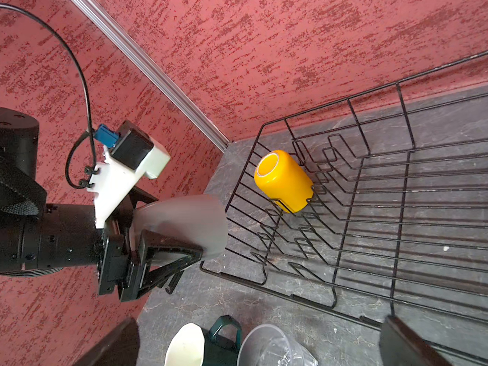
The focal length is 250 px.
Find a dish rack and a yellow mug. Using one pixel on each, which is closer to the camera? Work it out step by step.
Dish rack: at (455, 221), depth ≈ 33.7 cm
Yellow mug: at (283, 180), depth ≈ 43.7 cm
Depths: 33.7 < 43.7
Closer: dish rack
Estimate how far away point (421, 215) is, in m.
0.367
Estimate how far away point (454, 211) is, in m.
0.343
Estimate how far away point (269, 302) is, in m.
0.450
